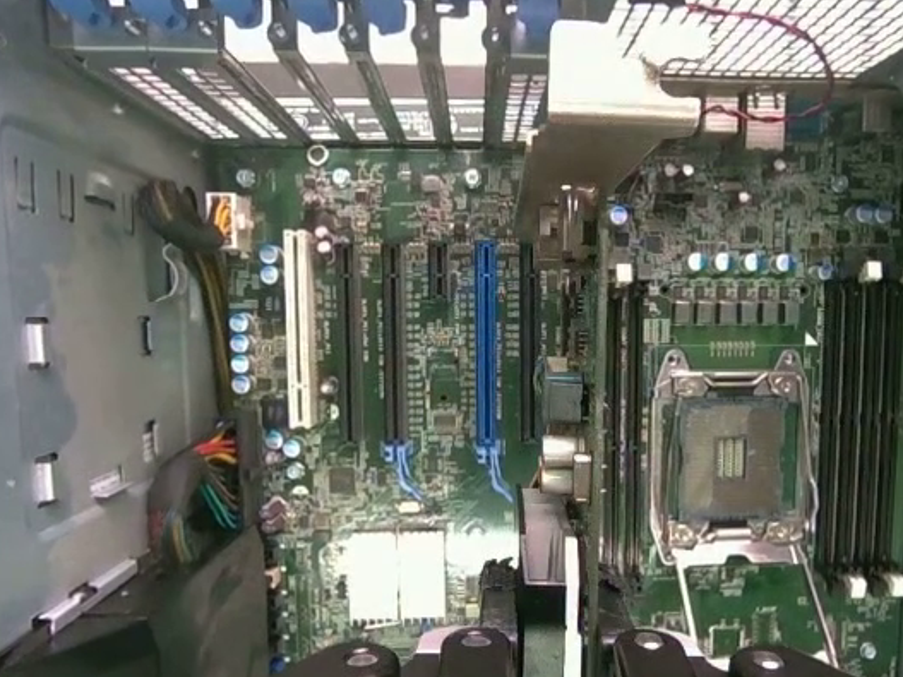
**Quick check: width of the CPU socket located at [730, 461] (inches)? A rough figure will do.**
3 in

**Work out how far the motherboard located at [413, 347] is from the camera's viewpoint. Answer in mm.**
309 mm

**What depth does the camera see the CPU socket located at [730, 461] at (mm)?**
321 mm

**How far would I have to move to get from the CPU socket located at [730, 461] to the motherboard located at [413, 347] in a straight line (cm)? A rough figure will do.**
16 cm

